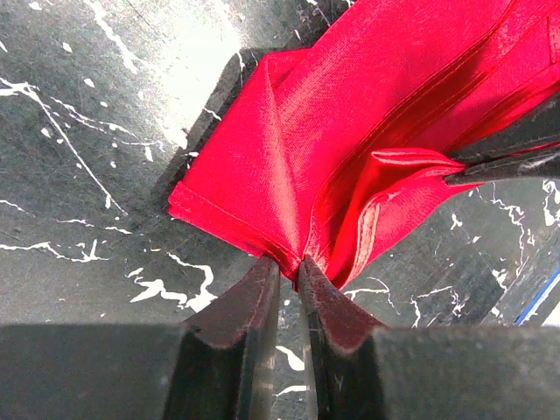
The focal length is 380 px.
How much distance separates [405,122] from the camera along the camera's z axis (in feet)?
0.54

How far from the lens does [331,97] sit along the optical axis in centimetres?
14.6

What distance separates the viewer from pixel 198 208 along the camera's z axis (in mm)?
135

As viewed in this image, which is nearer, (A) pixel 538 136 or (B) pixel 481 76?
(A) pixel 538 136

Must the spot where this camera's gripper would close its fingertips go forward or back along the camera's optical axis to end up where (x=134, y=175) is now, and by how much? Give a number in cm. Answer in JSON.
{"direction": "back", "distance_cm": 1.8}

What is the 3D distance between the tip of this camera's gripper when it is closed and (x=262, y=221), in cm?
2.5

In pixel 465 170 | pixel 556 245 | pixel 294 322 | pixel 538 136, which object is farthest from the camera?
pixel 556 245

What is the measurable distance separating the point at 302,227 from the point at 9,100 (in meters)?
0.10

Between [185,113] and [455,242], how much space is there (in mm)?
198

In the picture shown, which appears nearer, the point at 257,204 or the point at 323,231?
the point at 257,204

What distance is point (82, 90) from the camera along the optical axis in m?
0.11

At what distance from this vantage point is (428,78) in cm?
16.2

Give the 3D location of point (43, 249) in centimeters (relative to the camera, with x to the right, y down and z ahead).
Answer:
(-7.8, 1.3, 12.7)

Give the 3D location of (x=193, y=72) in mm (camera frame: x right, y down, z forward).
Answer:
(-29, -46, 127)

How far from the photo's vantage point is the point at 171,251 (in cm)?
15.0

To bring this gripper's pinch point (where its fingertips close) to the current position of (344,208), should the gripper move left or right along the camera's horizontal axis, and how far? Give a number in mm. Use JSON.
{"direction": "right", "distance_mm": 25}

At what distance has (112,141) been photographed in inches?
4.87

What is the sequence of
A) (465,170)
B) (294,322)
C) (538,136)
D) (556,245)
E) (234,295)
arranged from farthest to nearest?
(556,245) → (294,322) → (465,170) → (538,136) → (234,295)

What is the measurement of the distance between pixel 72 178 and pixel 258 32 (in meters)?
0.08

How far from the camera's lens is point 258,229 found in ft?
0.43

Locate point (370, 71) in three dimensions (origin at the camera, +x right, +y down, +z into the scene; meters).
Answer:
(0.036, -0.055, 0.150)

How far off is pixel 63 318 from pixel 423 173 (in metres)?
0.15

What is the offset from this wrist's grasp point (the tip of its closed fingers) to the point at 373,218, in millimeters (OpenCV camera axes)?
(36, -16, 9)

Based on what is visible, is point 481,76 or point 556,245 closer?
point 481,76

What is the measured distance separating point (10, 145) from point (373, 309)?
19.8 centimetres

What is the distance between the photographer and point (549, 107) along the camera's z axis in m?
0.12

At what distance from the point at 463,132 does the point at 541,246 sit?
220 mm
